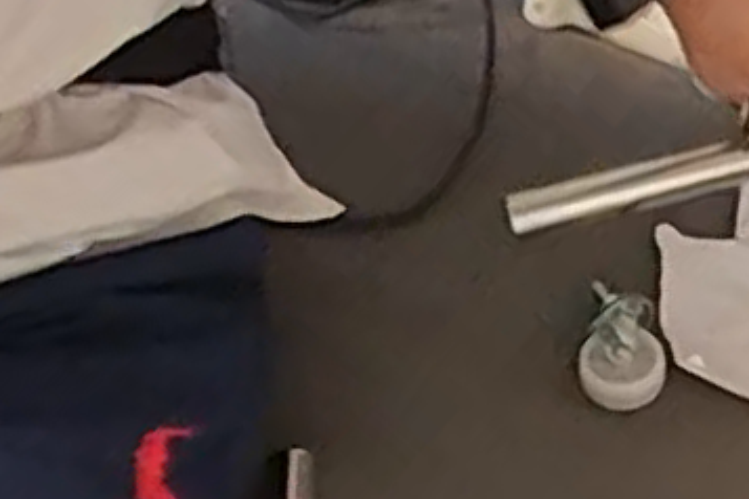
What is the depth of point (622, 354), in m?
0.587
